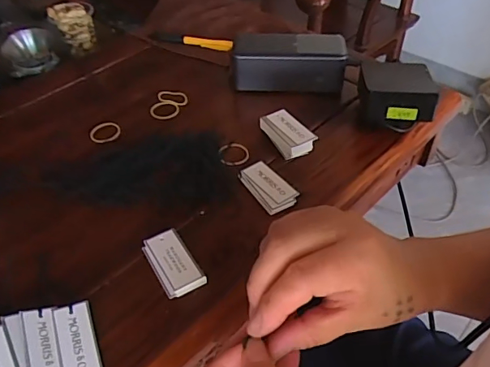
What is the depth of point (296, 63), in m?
0.52
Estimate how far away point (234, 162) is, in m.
0.47
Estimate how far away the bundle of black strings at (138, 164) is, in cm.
45.3
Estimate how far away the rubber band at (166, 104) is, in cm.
53.2
